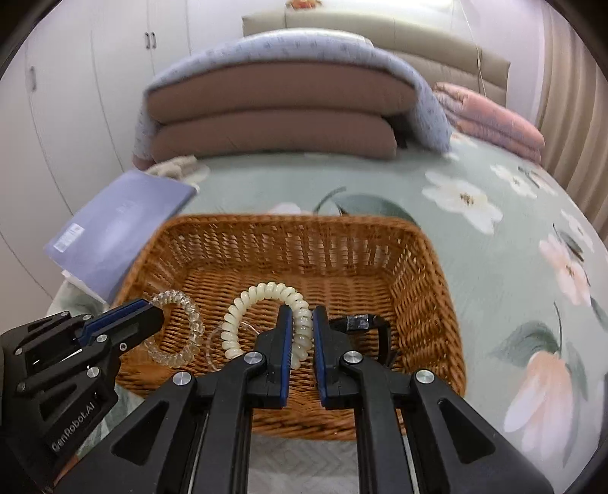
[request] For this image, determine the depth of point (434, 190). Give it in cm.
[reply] 39.8 centimetres
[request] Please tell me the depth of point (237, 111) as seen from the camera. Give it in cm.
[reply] 43.6 centimetres
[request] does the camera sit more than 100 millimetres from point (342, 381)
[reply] no
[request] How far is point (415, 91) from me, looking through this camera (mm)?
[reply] 382 millimetres
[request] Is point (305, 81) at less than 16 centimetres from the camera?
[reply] no
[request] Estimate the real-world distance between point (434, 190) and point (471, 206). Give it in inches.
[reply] 3.3 inches
